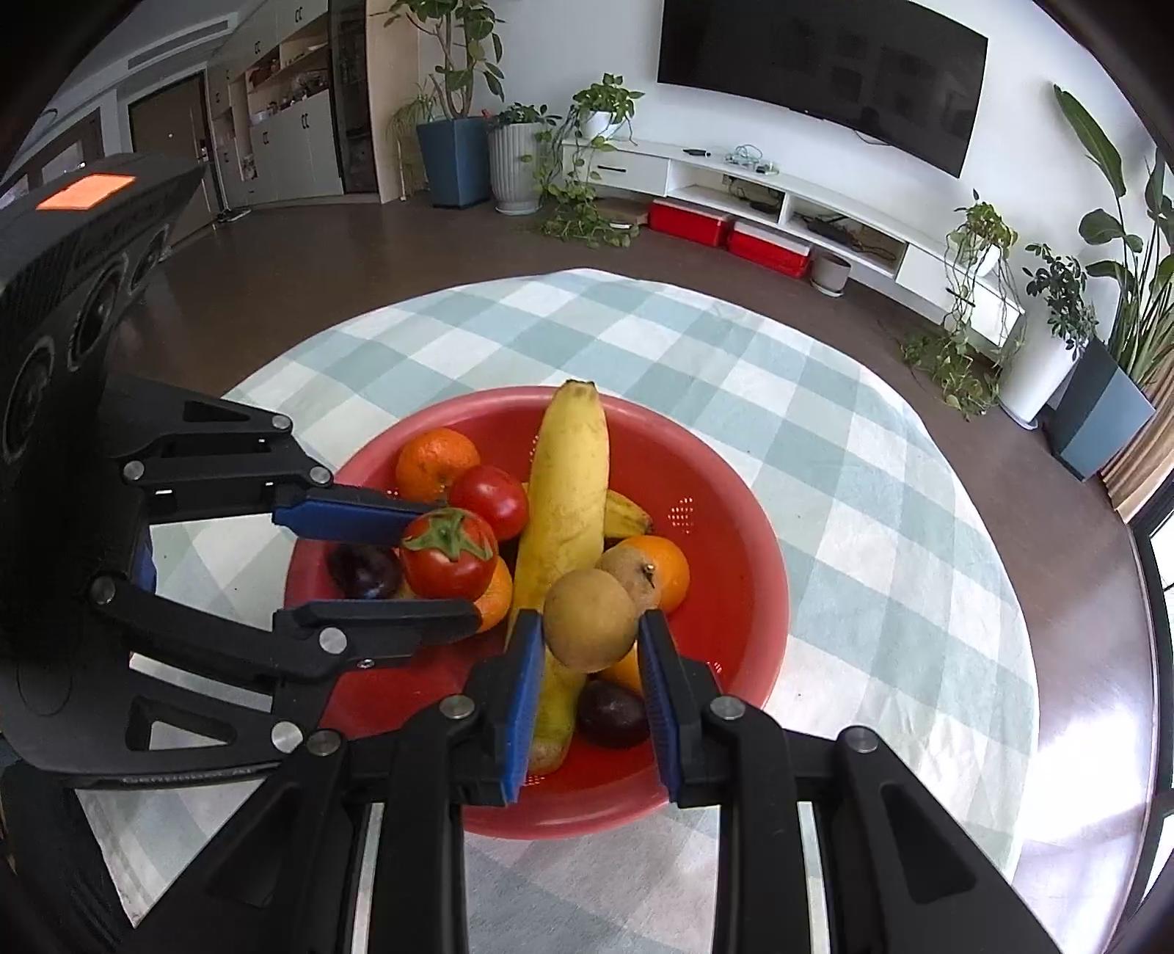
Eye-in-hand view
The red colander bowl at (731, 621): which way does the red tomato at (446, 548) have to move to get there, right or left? Right.
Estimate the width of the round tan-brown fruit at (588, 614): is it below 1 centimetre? No.
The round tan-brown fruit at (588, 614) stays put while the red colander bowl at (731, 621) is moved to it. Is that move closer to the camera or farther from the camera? Closer.
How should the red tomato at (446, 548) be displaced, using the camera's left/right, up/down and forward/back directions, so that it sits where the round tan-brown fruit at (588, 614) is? Right by 4.0 centimetres, down by 1.4 centimetres, back by 1.6 centimetres.
